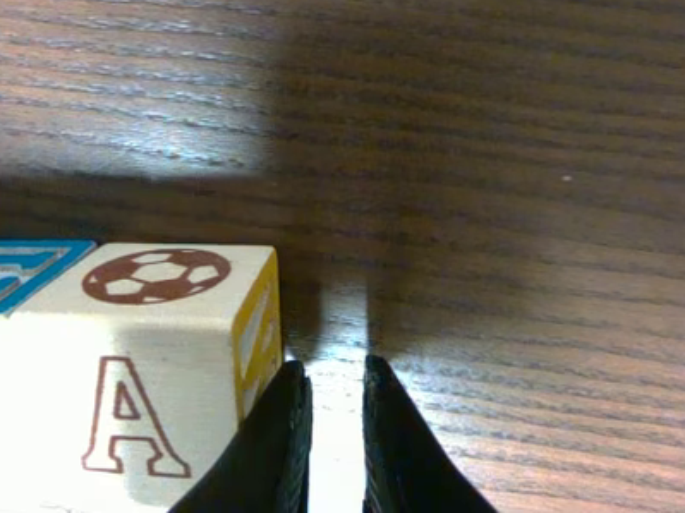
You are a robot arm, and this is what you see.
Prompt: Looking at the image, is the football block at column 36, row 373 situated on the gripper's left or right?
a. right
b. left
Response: b.

